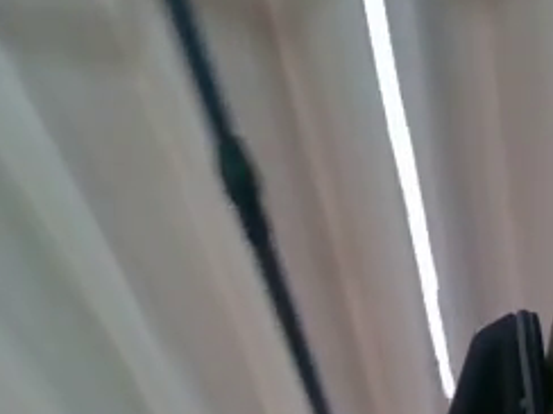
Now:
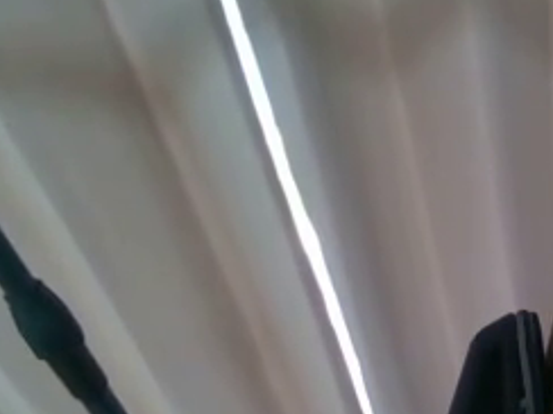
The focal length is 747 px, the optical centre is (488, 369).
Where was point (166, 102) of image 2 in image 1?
[294, 34]
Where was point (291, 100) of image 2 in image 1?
[402, 30]
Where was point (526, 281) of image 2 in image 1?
out of view
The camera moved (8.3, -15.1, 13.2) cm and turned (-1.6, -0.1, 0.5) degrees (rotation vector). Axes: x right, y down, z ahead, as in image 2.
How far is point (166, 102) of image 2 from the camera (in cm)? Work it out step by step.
In image 1: (294, 34)
Lens distortion: small
Corrected for the turn = (294, 34) rotated by (1.6, 0.1, -0.5) degrees = (290, 11)
Parallax in x = 290 − 166 = 124 px
Pixels from centre = 290 − 488 = -198 px
Depth = (focal length × move right − pixels from centre × move ahead) / parallax = (747 × 8.3 − (-198) × 13.2) / 124 = (6200.1 − (-2613.6)) / 124 = 8813.7 / 124 = 71.1 cm
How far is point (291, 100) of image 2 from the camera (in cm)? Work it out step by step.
In image 1: (402, 30)
Lens distortion: small
Corrected for the turn = (402, 30) rotated by (1.6, 0.1, -0.5) degrees = (399, 5)
Parallax in x = 399 − 291 = 108 px
Pixels from centre = 399 − 488 = -89 px
Depth = (focal length × move right − pixels from centre × move ahead) / parallax = (747 × 8.3 − (-89) × 13.2) / 108 = (6200.1 − (-1174.8)) / 108 = 7374.9 / 108 = 68.3 cm
